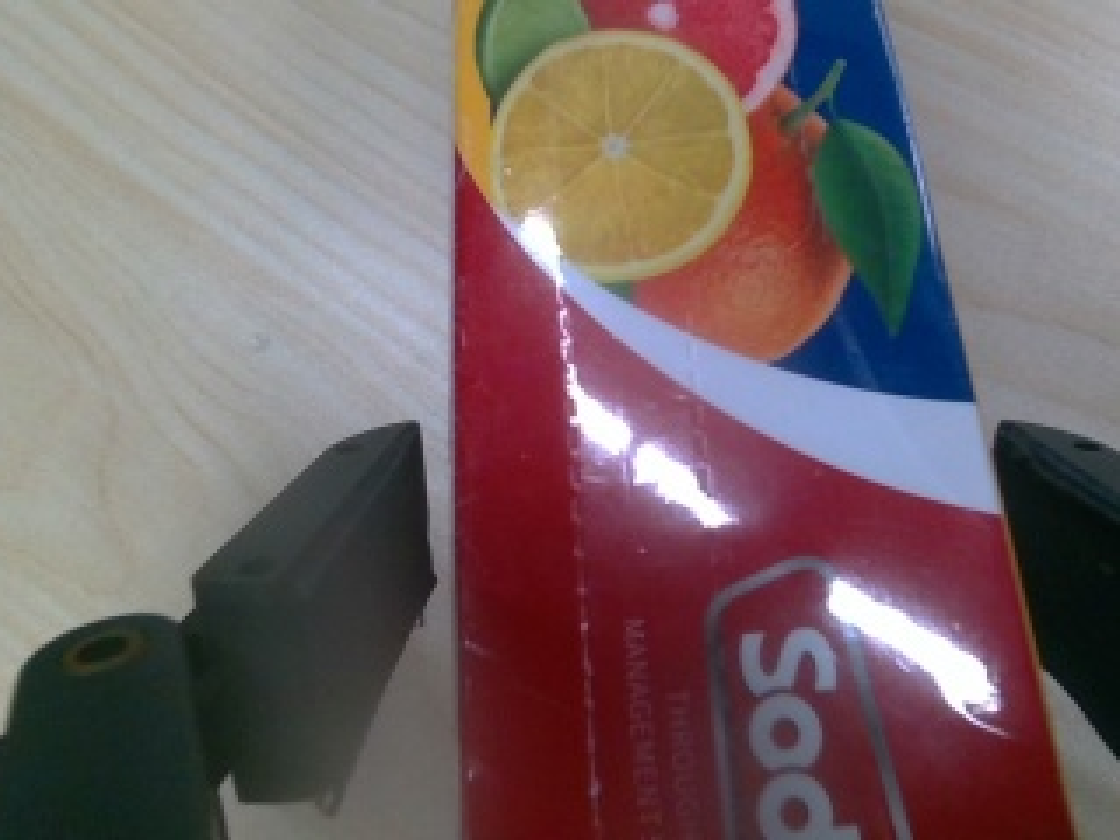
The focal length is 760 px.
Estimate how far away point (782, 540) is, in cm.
6.9
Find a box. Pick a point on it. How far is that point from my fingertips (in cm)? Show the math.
Where the fingertips would meet: at (696, 463), depth ≈ 11.2 cm
Box: at (754, 673), depth ≈ 6.6 cm
Forward = object depth − fingertip depth = 6.6 − 11.2 = -4.6 cm
Right of the fingertips ≈ 0.2 cm
Down from the fingertips ≈ 1.6 cm
Distance = √(forward² + right² + down²) = √((-4.6)² + 0.2² + 1.6²) = 4.9 cm
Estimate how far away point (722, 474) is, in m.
0.071
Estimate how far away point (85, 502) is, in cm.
13.1
